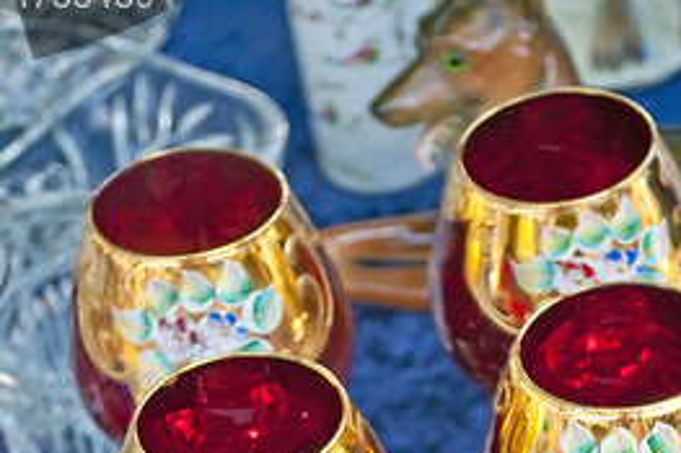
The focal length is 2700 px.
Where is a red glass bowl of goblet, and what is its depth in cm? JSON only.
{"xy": [555, 218], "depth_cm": 80.8}
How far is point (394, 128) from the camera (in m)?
1.022
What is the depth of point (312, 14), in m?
1.020
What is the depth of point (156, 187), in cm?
85.5
